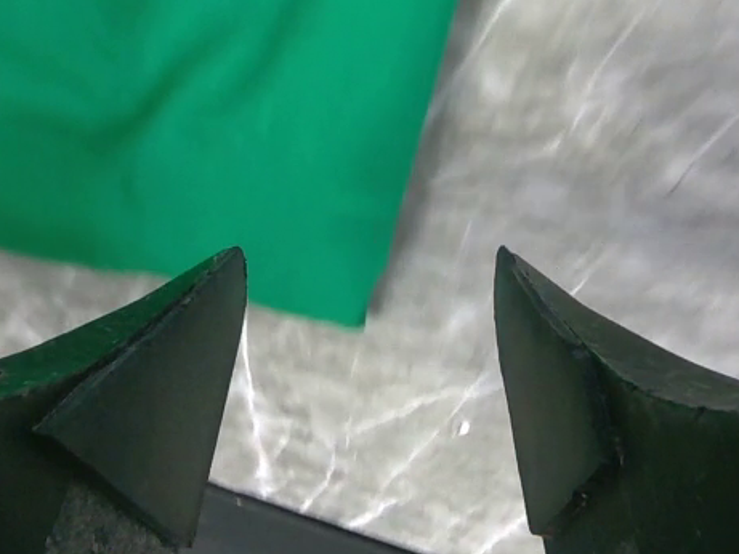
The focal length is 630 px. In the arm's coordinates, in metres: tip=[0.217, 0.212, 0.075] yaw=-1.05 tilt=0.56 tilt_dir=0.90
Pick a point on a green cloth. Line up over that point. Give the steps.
Green cloth: pixel (157, 24)
Spot straight below the gripper: (422, 173)
Gap right in the picture ≈ -0.088 m
Gap up in the picture ≈ 0.048 m
Picture right, in the arm's axes = (cos(yaw), sin(yaw)) = (cos(-1.05), sin(-1.05)) = (0.498, -0.867)
Picture up, in the arm's axes = (-sin(yaw), cos(yaw)) = (0.867, 0.498)
Move = gap right × picture right + gap up × picture up = -0.088 × (0.498, -0.867) + 0.048 × (0.867, 0.498) = (-0.002, 0.100) m
Target = tip + move = (0.217, 0.212) + (-0.002, 0.100) = (0.215, 0.312) m
Distance to move = √((-0.002)² + 0.100²) = 0.100 m
Lined up before moving (within 0.02 m)? 0.100 ≥ 0.02, so no
